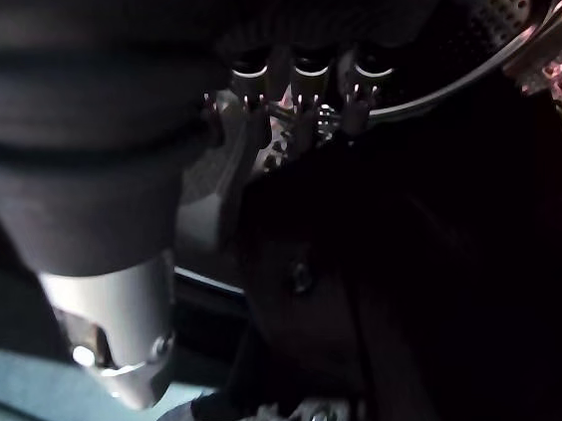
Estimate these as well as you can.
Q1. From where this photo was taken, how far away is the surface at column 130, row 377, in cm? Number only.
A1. 8.4

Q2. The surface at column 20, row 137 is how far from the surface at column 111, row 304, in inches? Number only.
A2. 1.6

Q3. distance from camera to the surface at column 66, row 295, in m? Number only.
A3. 0.067

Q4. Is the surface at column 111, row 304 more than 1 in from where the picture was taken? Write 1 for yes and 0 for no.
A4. 1

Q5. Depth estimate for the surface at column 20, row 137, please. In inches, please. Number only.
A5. 1.8

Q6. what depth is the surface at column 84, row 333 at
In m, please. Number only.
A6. 0.073

